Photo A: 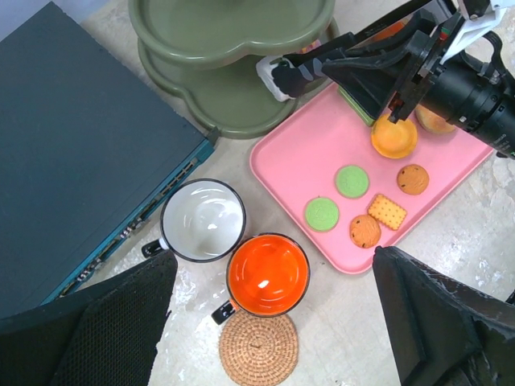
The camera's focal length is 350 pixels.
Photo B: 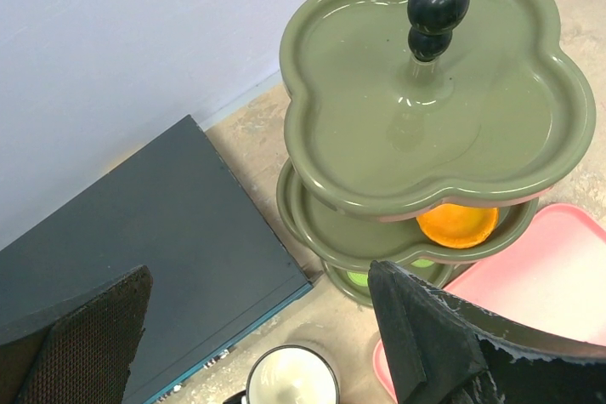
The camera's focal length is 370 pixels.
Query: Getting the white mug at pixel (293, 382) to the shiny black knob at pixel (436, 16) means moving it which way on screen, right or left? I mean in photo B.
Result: Right
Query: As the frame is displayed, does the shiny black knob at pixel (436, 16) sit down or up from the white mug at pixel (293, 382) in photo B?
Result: Up
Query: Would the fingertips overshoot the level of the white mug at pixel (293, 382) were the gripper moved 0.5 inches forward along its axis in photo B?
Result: No
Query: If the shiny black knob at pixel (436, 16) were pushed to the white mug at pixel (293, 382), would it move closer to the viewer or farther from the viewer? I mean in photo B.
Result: Farther
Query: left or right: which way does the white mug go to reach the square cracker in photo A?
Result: Right
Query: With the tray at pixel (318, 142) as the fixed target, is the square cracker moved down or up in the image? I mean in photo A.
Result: Up
